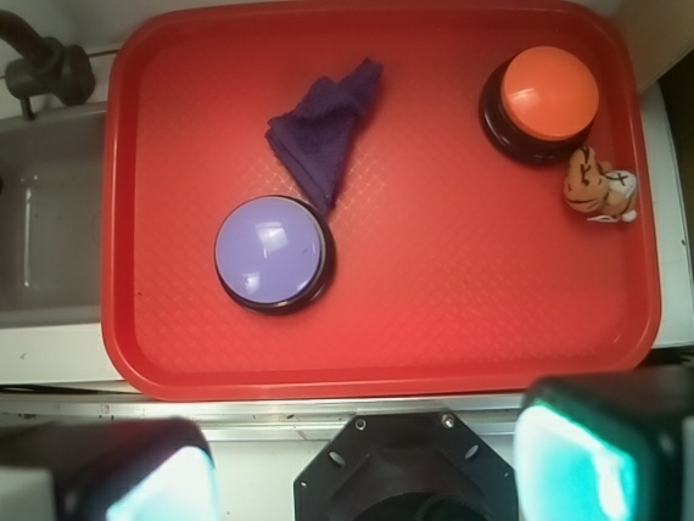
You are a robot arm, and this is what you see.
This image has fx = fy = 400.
need width of the purple button near column 270, row 252

Roughly 3.1 inches

Estimate the distance that separates the small dark purple-blue terry rag near column 323, row 128 and the small orange striped plush toy near column 597, row 185.

Roughly 7.7 inches

Depth estimate for the small dark purple-blue terry rag near column 323, row 128, please.

Roughly 11.3 inches

Could you tell me how far apart the red tray near column 487, row 317 and the orange dome button near column 547, row 100 really are?

Roughly 6.3 inches

